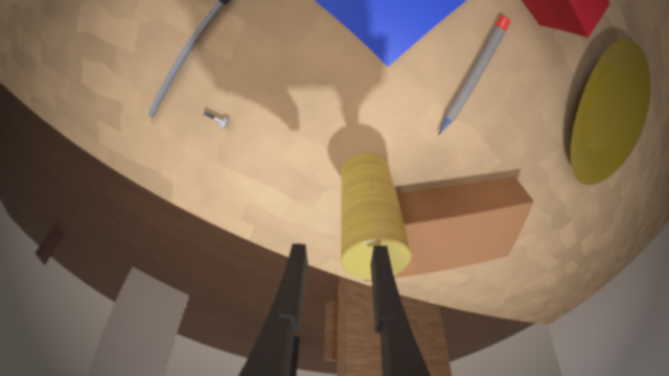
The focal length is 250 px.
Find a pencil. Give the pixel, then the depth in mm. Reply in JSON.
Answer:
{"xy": [185, 54], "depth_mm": 134}

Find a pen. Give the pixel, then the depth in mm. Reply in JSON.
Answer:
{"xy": [476, 71], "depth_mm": 138}

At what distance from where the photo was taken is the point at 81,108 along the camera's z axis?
6.06 inches

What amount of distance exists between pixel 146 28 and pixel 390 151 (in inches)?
8.65

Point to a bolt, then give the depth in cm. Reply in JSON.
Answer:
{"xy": [217, 119], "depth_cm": 16.8}

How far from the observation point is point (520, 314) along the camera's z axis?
1.553 feet

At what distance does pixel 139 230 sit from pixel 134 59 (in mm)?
1613

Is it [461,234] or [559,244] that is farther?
[559,244]

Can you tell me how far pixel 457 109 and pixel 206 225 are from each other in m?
1.286

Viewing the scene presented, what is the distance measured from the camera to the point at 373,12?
12.5 cm

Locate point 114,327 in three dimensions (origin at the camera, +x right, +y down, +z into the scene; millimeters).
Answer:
(-1711, 1085, 1157)

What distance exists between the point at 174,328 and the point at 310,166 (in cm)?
216.4

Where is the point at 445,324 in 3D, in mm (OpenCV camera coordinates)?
(1117, 1369, 2052)

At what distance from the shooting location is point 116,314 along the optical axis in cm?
123.4

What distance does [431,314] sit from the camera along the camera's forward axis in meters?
1.441

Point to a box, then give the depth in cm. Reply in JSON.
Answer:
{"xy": [462, 224], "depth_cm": 18.5}

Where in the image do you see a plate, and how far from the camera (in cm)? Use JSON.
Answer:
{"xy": [595, 124], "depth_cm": 14.9}

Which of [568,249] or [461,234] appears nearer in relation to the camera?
[461,234]

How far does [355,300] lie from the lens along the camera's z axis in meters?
1.216

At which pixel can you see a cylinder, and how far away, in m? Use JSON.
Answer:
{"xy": [370, 215], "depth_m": 0.137}

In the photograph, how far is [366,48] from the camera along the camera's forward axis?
14.2cm

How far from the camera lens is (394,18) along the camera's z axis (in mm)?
126

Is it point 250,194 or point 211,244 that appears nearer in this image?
point 250,194
